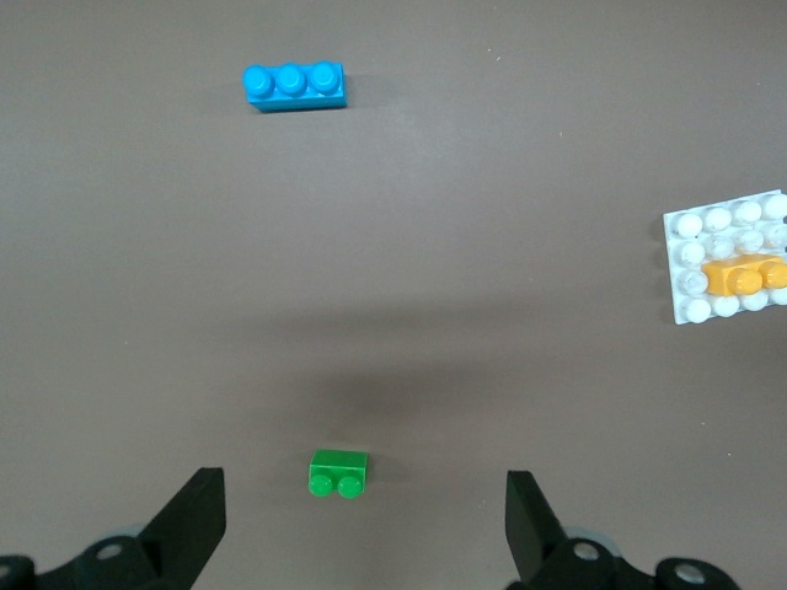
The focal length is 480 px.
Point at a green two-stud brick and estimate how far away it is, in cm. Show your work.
Pixel: (335, 470)
Edges: (310, 471), (365, 476)
Apparent span = sqrt((365 - 310)^2 + (476 - 471)^2) = 55 px
Physical span ≈ 6.2 cm
Distance = focal length * physical span / apparent span = 480 * 6.2 / 55 = 54.1 cm
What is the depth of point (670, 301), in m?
0.54
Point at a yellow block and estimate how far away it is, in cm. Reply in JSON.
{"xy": [742, 275], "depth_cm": 48.2}
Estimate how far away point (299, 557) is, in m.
0.59
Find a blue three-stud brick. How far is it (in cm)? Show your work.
Pixel: (290, 86)
Edges: (245, 89), (344, 83)
Apparent span = sqrt((344 - 245)^2 + (89 - 83)^2) = 99 px
Physical span ≈ 9.3 cm
Distance = focal length * physical span / apparent span = 480 * 9.3 / 99 = 45.1 cm
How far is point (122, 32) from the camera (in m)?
0.48
